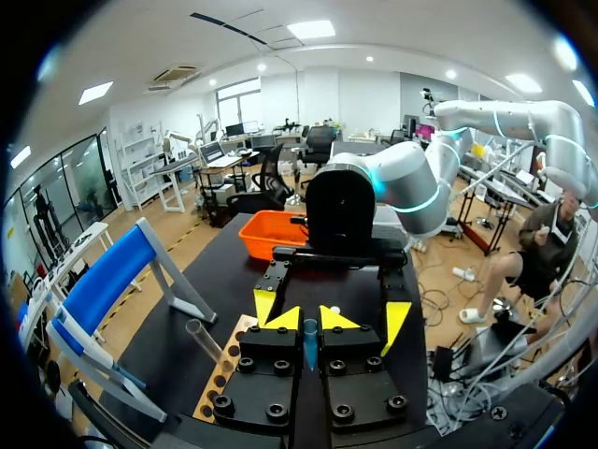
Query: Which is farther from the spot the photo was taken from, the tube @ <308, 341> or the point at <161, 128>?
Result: the point at <161, 128>
